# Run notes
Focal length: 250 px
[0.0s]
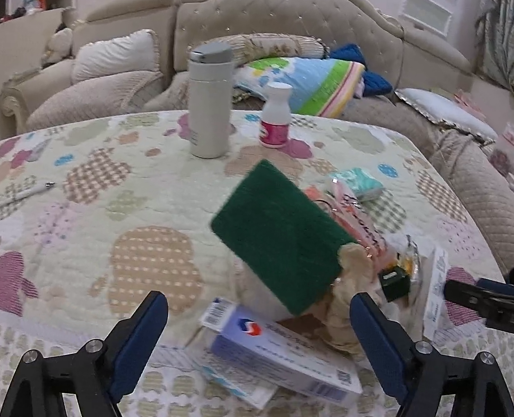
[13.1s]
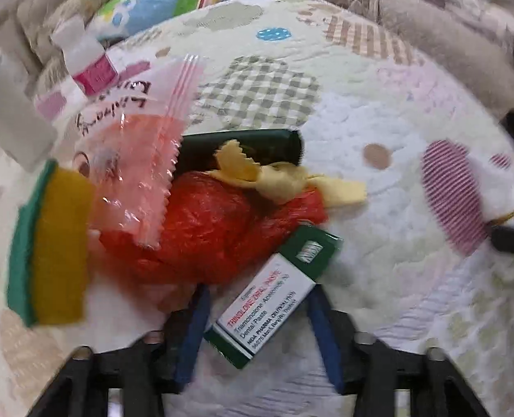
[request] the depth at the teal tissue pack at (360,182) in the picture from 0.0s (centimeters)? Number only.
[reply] 31.0
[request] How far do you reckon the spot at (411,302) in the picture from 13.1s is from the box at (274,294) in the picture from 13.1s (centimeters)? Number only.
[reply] 7.9
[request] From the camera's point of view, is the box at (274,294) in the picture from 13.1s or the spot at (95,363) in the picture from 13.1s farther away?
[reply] box at (274,294) in the picture from 13.1s
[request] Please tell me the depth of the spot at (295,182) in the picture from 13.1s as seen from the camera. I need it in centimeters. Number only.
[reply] 11.8
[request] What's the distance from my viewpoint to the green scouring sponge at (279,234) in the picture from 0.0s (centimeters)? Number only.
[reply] 17.1
